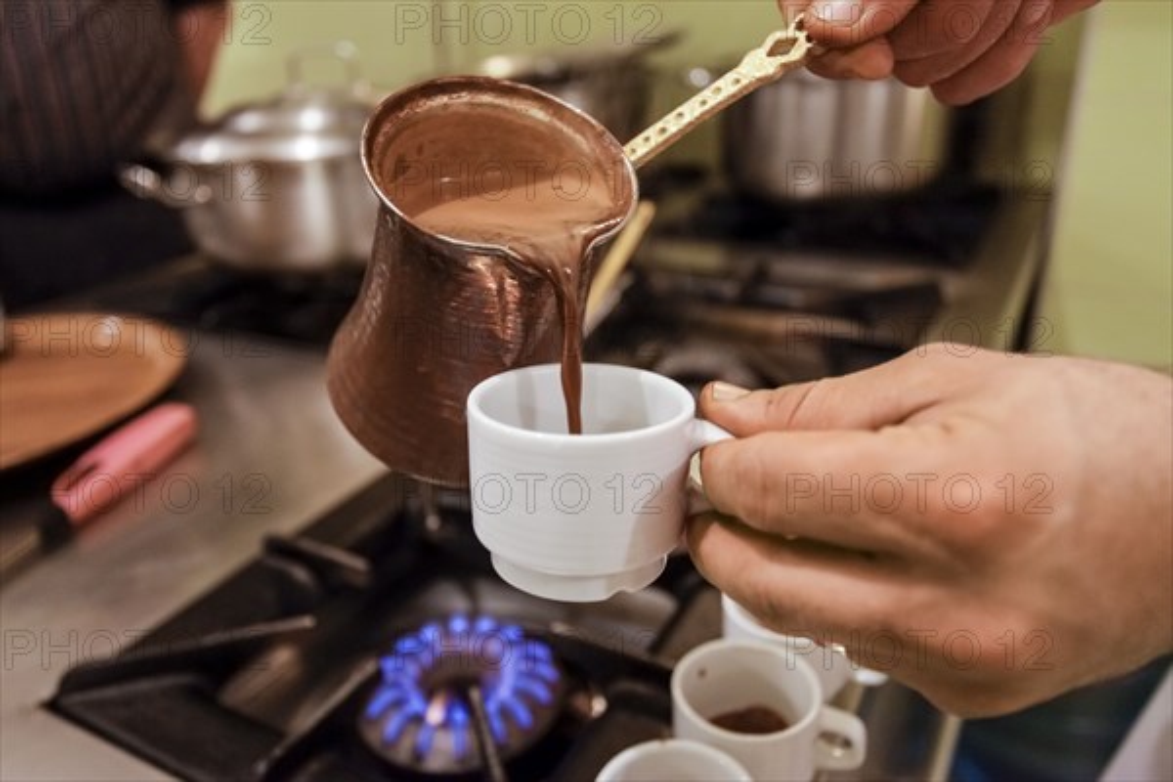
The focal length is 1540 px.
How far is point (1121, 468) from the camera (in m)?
0.396
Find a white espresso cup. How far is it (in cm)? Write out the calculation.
Pixel: (581, 477)
Edge pixels: (493, 565), (679, 384)
Span in the image = sqrt((679 - 493)^2 + (565 - 384)^2) = 260 px
Actual span: about 7.2 cm
Depth = focal length * actual span / span in the image = 1540 * 7.2 / 260 = 42.6 cm
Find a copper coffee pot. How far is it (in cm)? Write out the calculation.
Pixel: (472, 284)
Edge pixels: (347, 425), (796, 22)
Span in the image = sqrt((796 - 347)^2 + (425 - 22)^2) = 603 px
Actual span: about 18.8 cm
Depth = focal length * actual span / span in the image = 1540 * 18.8 / 603 = 48.0 cm
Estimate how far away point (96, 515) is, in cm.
68.9
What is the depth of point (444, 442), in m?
0.484
